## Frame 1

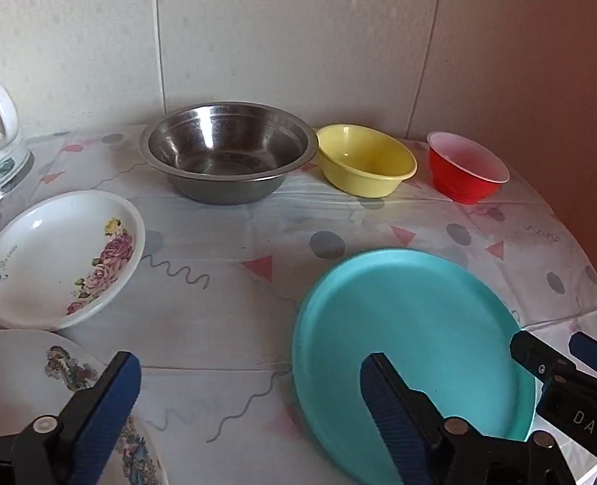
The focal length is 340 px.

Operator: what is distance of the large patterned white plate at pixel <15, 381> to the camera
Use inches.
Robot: ~5.5 inches
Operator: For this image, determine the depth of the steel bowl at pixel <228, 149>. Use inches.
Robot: ~14.9 inches
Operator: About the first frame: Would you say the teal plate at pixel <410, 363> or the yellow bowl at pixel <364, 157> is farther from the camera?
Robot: the yellow bowl
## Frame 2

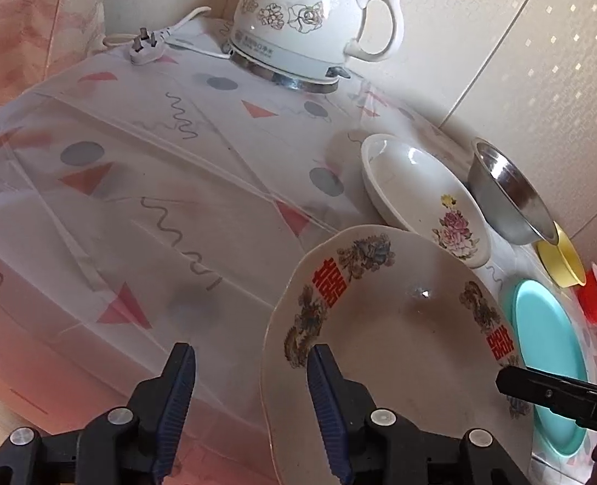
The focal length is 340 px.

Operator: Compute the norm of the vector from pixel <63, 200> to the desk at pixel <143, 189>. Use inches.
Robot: ~2.0 inches
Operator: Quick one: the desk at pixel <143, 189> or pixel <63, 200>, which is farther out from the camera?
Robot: the desk at pixel <143, 189>
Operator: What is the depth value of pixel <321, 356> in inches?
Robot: ~4.1 inches
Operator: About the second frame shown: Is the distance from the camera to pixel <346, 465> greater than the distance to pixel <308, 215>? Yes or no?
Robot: no
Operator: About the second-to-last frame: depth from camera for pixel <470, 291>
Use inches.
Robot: ~10.8 inches
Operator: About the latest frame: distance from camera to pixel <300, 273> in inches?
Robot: ~6.1 inches
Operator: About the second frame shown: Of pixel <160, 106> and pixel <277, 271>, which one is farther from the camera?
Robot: pixel <160, 106>
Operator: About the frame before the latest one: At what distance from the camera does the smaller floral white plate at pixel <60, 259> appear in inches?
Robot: ~9.3 inches
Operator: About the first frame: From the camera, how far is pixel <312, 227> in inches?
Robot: ~12.1 inches
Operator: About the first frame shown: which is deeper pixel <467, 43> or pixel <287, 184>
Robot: pixel <467, 43>
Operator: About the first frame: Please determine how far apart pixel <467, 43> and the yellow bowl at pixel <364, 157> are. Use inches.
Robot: ~12.1 inches
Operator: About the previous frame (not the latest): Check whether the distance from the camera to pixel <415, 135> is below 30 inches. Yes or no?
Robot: yes
